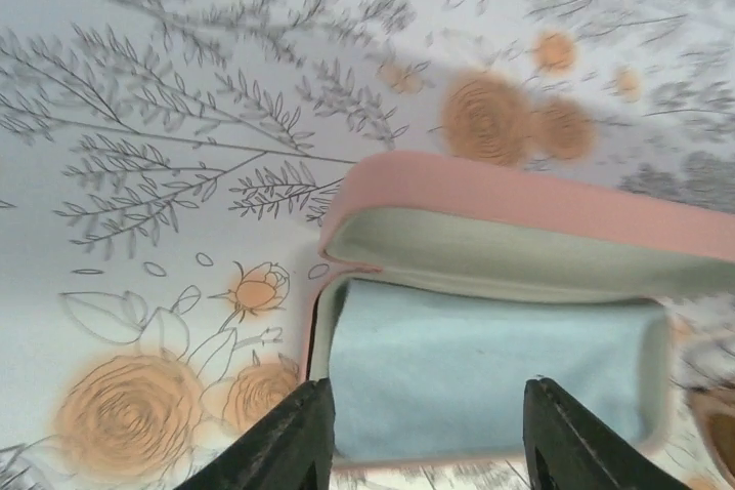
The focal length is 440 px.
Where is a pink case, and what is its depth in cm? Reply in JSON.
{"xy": [443, 185], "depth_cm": 9.7}
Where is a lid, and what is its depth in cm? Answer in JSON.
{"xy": [470, 228], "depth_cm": 10.6}
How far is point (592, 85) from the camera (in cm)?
22.0
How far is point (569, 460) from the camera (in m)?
0.07
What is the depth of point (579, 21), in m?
0.22
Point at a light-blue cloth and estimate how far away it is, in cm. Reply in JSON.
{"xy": [437, 354], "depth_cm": 17.6}
